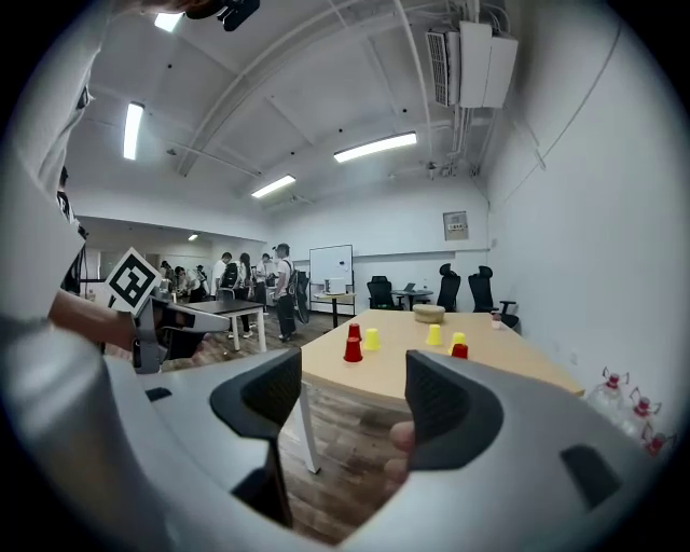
Query: 200 centimetres — is the point at (353,285) closer than that to the camera? True or false?
Result: false
Query: Calculate the distance from the point at (378,156) to the point at (320,267). No need to be exact. Write numbers in words.
Result: two hundred seventy-three centimetres
Query: Give the depth of the point at (430,156) relative to the camera. No need to be exact. Write numbers in words.
Result: two hundred twenty-eight centimetres
Query: What distance is the point at (378,156) from the camera at? No need to be exact. Write numbers in words.
Result: two hundred seventy-one centimetres
Query: depth of the point at (284,137)
No need to be exact. Write numbers in words.
Result: two hundred twenty-nine centimetres
